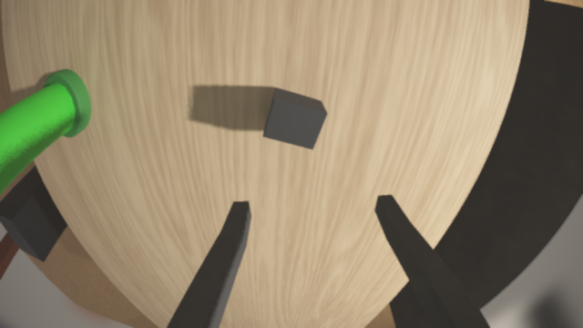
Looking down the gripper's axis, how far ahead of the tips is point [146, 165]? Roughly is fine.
5 inches
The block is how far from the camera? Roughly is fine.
8 inches
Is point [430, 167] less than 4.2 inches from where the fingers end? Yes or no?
no
